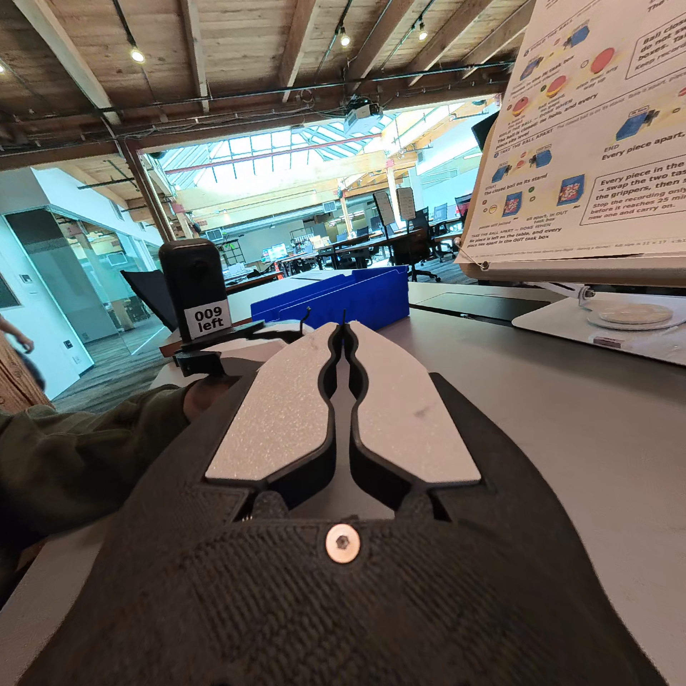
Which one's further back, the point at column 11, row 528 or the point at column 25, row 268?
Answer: point at column 25, row 268
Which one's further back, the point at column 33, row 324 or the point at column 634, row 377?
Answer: point at column 33, row 324
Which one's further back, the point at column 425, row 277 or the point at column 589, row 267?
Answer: point at column 425, row 277
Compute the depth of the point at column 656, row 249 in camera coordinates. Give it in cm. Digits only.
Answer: 22.4
